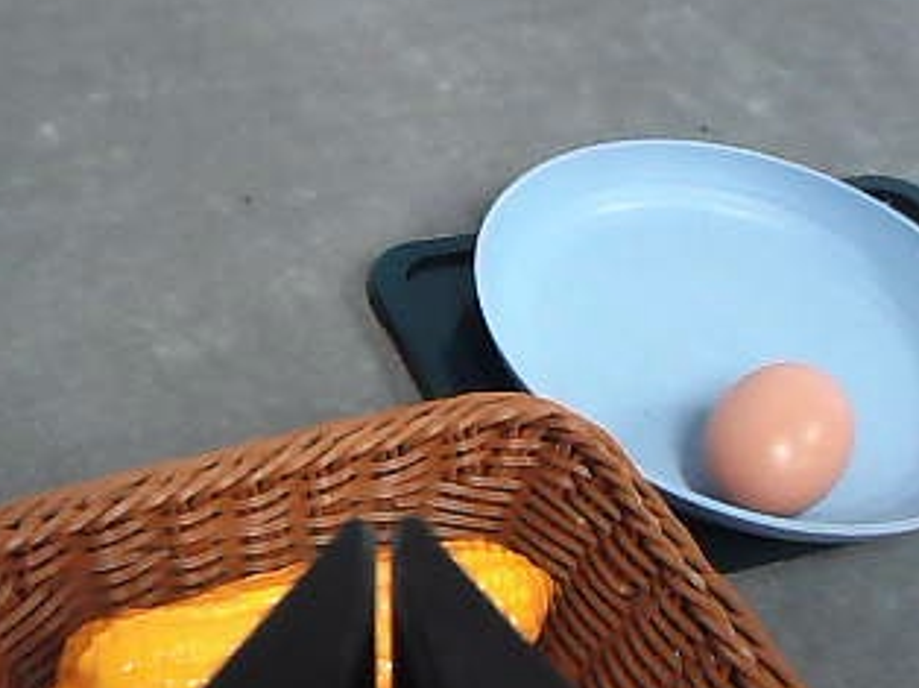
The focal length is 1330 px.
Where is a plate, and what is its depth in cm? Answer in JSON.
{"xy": [645, 270], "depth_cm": 53.9}
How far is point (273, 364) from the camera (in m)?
0.474
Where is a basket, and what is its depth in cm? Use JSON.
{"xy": [651, 636], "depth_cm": 35.4}
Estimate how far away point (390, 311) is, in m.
0.495
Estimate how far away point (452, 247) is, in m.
0.530
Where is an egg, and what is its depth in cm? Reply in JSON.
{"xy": [782, 425], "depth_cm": 43.9}
